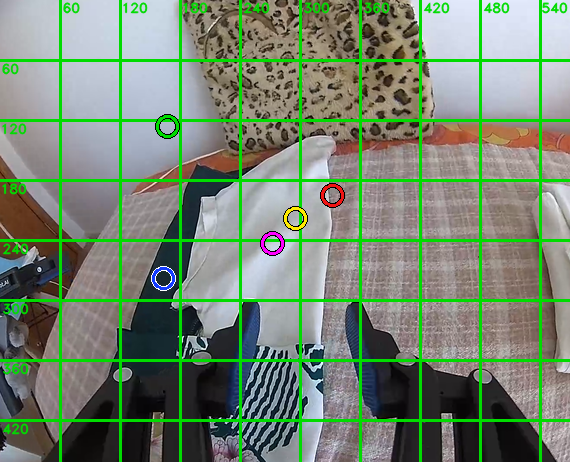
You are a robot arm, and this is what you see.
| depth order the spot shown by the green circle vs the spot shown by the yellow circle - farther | The spot shown by the green circle. |
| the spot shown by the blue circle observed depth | 32.5 centimeters. |
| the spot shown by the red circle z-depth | 32.0 centimeters. |
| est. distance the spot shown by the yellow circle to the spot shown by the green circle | 49.5 centimeters. |
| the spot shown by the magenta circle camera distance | 28.9 centimeters. |
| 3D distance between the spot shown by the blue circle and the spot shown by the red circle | 24.4 centimeters. |
